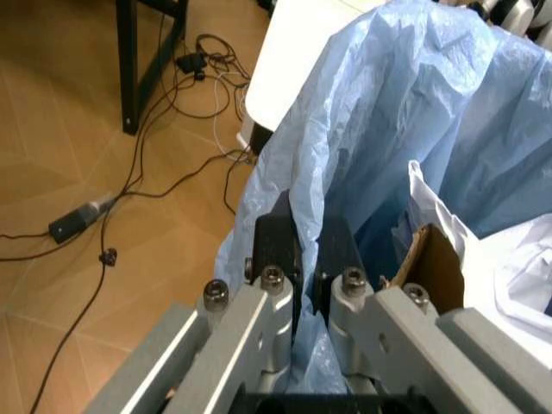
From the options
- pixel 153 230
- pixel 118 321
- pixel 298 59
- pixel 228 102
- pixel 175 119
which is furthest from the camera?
pixel 228 102

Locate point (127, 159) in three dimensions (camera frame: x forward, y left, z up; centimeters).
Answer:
(114.6, 60.7, 15.9)

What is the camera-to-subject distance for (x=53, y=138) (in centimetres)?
107.8

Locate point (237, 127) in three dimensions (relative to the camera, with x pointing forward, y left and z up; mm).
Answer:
(1466, 194, 328)

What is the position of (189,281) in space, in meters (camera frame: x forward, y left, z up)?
(0.998, 0.304, -0.190)

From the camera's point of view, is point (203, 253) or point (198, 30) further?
point (198, 30)

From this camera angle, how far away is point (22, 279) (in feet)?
2.723

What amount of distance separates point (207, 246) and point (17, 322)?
1.862 feet

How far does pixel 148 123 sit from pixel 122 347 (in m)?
0.756

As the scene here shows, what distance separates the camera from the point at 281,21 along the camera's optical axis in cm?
43.2

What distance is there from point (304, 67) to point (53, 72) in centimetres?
136.4

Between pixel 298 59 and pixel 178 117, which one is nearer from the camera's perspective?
pixel 298 59

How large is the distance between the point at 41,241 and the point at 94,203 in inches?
6.75

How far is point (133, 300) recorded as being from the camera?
2.974ft

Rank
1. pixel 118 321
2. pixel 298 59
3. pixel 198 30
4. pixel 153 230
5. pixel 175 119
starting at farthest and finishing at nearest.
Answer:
pixel 198 30
pixel 175 119
pixel 153 230
pixel 118 321
pixel 298 59

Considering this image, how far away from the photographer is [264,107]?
0.321 meters

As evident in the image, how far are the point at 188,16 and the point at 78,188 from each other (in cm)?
117.8

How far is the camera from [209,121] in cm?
141.7

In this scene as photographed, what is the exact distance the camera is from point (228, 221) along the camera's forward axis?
117.2cm

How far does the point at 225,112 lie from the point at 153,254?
2.385 feet

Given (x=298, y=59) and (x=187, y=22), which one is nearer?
(x=298, y=59)

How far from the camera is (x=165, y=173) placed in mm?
1178

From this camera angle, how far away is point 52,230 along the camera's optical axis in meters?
0.894
